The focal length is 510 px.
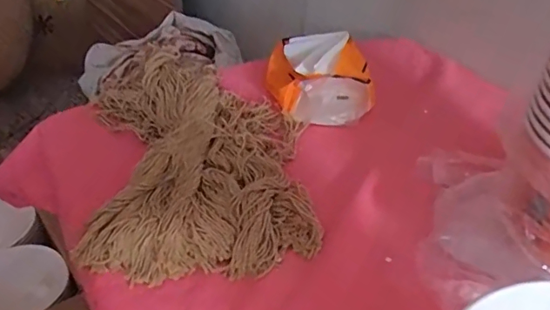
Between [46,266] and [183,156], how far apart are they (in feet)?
1.730

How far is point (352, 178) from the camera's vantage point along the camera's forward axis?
54.4 cm

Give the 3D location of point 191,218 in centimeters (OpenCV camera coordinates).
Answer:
(-7.5, 5.7, 46.0)

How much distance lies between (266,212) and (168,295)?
4.34 inches

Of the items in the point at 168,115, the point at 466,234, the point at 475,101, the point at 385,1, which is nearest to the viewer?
the point at 466,234

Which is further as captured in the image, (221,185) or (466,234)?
(221,185)

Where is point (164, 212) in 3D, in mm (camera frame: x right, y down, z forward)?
(-102, 53, 468)

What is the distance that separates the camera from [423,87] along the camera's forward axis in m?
0.724

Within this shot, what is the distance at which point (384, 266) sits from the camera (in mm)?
450

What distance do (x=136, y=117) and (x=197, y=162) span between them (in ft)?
0.507

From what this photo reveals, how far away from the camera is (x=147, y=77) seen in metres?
0.609

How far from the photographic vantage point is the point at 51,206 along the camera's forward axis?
67.3 centimetres

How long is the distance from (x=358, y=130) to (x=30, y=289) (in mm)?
617

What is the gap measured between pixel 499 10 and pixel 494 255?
0.714 m

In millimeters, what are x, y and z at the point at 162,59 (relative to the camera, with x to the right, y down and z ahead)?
(-144, -122, 652)

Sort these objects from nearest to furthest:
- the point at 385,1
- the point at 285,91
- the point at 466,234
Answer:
the point at 466,234 < the point at 285,91 < the point at 385,1

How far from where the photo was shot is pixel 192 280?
1.430 feet

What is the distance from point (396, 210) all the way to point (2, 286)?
0.676 meters

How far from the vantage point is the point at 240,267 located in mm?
441

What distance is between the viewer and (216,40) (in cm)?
120.4

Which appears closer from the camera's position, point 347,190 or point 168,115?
point 347,190

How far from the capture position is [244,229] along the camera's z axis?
0.455 m

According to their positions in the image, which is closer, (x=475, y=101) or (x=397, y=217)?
(x=397, y=217)
